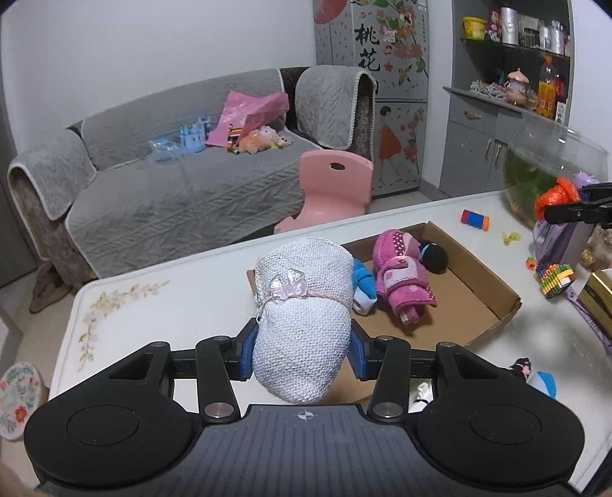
- Tell me how far into the scene pixel (459,395) sits, measured from the camera. Give it in centimetres.
- 6.2 cm
- In terms of depth, which comes first from the camera: pixel (423,146) or pixel (321,311)?
- Pixel (321,311)
- Which one is farther, camera-wise: pixel (89,372) or pixel (138,172)?
- Pixel (138,172)
